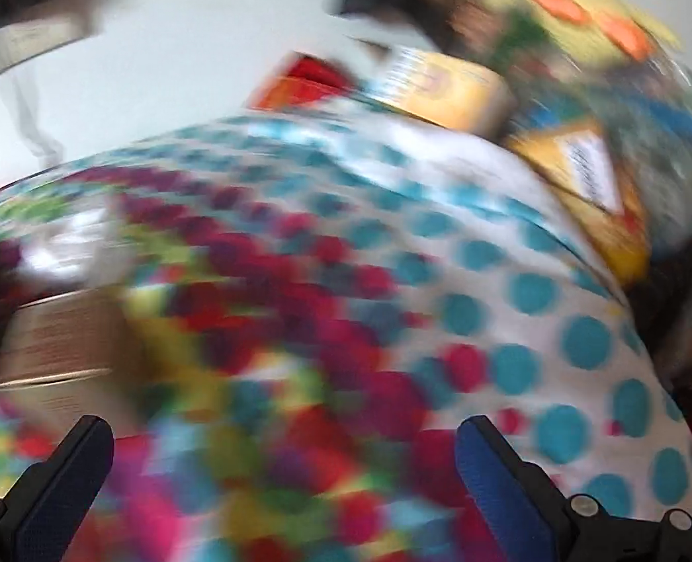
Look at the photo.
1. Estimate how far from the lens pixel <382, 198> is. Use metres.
0.239 metres from the camera.
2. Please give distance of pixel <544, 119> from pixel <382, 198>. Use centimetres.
It comes to 15.1 centimetres.
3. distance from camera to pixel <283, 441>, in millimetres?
About 136 millimetres.
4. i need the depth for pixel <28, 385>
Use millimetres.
I'd estimate 102 millimetres.
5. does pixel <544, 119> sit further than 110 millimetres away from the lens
Yes.
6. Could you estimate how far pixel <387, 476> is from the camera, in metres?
Close to 0.127 metres.
